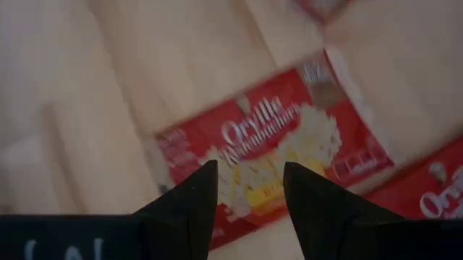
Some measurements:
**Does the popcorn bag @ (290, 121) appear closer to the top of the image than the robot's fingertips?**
yes

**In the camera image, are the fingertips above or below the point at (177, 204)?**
above

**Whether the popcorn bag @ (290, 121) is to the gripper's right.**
yes

